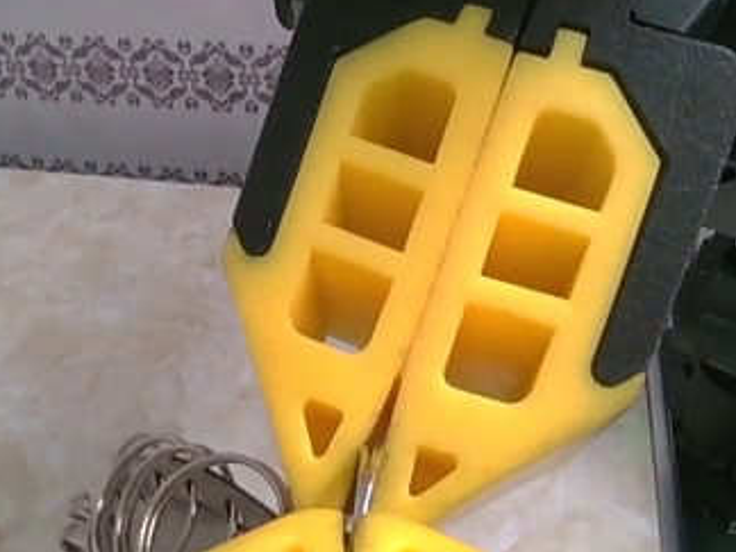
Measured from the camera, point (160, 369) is 0.60 m away.
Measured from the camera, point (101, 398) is 0.58 m away.
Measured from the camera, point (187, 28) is 0.79 m away.
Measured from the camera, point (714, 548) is 0.47 m away.
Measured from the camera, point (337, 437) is 0.11 m away.
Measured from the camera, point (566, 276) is 0.11 m away.
